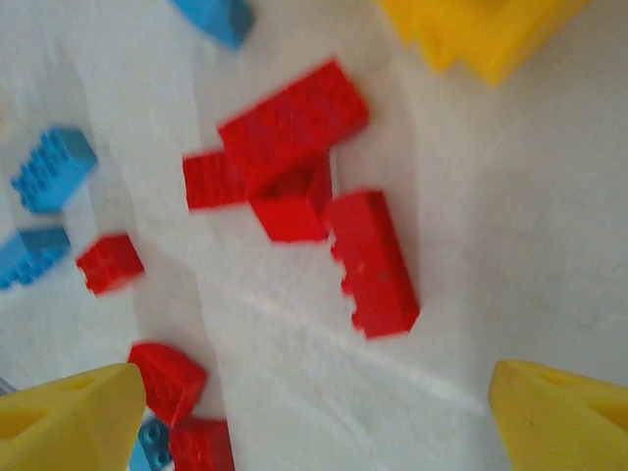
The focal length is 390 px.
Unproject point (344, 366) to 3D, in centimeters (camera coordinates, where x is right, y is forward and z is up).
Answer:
(1.9, 20.6, -6.9)

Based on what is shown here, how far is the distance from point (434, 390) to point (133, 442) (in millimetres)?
144

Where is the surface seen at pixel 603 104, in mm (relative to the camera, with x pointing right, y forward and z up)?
(114, 148, 51)

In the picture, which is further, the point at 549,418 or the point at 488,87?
the point at 488,87

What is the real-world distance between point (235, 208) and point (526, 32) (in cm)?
16.5

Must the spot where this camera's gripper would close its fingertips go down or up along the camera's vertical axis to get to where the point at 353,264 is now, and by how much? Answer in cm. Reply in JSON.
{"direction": "up", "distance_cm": 2.3}

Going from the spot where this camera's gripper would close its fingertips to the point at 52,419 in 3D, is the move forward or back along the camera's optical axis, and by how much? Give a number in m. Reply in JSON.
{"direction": "back", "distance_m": 0.028}

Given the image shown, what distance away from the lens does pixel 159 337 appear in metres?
0.263

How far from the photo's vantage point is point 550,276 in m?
0.161

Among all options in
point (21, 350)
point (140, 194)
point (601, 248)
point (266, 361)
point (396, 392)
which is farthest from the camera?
point (21, 350)

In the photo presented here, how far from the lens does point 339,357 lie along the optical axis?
20.7 centimetres

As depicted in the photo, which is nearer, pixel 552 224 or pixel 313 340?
pixel 552 224

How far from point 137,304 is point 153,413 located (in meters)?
0.073

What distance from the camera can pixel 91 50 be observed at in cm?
26.1

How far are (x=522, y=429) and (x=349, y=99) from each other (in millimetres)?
137

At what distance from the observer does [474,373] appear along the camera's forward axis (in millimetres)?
179

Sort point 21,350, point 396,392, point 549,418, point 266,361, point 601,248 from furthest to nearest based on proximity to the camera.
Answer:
point 21,350, point 266,361, point 396,392, point 601,248, point 549,418

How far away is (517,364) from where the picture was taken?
0.276 ft

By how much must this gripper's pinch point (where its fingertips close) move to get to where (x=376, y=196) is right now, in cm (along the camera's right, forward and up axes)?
(2.8, 7.8, 5.3)

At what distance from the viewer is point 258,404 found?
23.3cm

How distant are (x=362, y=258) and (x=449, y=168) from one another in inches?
2.30

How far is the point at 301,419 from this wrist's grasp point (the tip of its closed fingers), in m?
0.146

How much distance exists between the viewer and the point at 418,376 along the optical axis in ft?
0.623

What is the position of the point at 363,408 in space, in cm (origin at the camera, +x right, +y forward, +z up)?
(2.9, 20.4, -9.1)

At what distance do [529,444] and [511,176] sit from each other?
0.384ft

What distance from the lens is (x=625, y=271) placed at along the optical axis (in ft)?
0.494

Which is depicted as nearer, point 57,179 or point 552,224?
point 552,224
